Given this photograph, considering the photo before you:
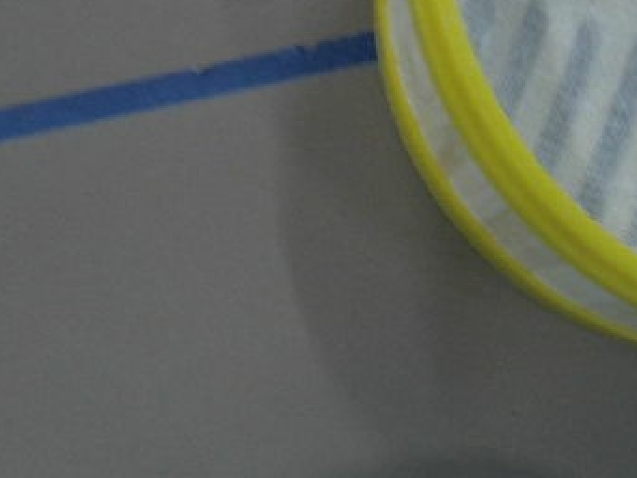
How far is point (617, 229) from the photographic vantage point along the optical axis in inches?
8.98

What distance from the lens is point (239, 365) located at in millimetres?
248

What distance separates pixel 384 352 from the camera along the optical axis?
0.25m

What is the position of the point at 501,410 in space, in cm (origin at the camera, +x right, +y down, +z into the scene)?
(5.4, 5.0, 24.8)

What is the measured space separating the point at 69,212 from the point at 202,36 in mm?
64

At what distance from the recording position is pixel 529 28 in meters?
0.23

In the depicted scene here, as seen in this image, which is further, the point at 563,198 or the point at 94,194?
the point at 94,194

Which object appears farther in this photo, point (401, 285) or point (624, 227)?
point (401, 285)

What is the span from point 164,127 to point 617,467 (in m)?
0.17

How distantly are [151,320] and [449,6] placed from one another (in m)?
0.12

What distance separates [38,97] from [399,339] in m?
0.12

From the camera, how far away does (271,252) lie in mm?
253

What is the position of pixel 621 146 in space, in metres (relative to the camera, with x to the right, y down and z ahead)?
(0.081, -0.025, 0.232)

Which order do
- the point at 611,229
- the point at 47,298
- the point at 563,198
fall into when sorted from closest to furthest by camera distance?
the point at 563,198 < the point at 611,229 < the point at 47,298

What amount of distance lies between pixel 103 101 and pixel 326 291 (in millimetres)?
85

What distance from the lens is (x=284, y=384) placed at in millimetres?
247

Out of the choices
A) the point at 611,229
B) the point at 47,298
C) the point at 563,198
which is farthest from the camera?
the point at 47,298

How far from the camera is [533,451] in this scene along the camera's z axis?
24.6cm

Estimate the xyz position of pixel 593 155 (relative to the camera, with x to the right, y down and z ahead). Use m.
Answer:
(0.073, -0.022, 0.231)

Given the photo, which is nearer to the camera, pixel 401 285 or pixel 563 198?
pixel 563 198

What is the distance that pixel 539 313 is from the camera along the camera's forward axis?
0.25 meters

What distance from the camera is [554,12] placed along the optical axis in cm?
23.6

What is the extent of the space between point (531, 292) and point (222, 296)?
0.09 metres
